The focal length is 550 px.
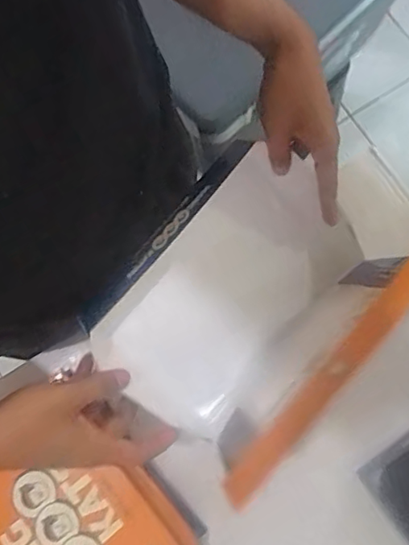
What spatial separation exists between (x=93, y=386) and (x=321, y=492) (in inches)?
12.86

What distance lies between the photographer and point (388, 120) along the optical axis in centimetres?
168.2

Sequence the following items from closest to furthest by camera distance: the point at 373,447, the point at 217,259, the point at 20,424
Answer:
the point at 20,424
the point at 217,259
the point at 373,447

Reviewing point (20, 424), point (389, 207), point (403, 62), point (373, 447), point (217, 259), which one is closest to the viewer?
point (20, 424)

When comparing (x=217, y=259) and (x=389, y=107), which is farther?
(x=389, y=107)

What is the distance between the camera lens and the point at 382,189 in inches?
27.47

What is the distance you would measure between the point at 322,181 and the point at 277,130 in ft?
0.229

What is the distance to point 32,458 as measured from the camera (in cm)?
42.2

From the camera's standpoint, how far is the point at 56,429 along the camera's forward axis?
0.434 meters

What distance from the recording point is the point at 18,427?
16.63 inches

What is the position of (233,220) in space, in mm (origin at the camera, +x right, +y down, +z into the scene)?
(28, -50, 532)

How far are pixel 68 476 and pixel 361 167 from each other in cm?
49.6

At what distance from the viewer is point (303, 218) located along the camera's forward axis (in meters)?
0.536

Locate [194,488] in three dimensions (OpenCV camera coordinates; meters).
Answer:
(-0.012, 0.249, 0.659)

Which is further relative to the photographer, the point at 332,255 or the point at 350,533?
the point at 350,533

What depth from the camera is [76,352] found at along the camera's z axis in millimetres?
629

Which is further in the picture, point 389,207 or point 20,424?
point 389,207

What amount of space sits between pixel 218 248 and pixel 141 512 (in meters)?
0.265

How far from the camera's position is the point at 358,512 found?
2.070 ft

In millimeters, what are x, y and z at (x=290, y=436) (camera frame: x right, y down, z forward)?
(55, 105, 363)

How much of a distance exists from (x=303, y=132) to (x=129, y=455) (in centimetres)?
30.5

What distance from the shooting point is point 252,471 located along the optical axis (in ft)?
1.200
